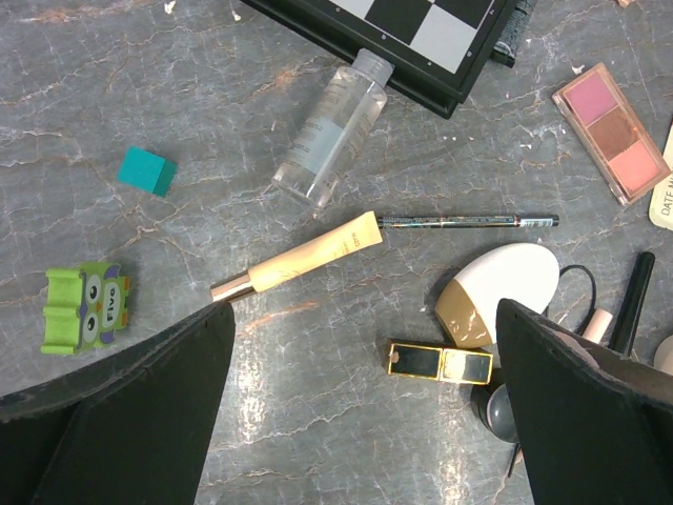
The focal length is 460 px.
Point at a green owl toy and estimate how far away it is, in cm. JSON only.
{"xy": [84, 310], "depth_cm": 26.0}
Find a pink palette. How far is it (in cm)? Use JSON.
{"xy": [595, 107], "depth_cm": 35.4}
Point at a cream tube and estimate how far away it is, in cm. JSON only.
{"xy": [347, 239], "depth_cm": 32.3}
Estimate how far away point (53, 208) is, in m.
0.32
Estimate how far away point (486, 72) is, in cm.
35.2
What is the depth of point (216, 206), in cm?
32.8
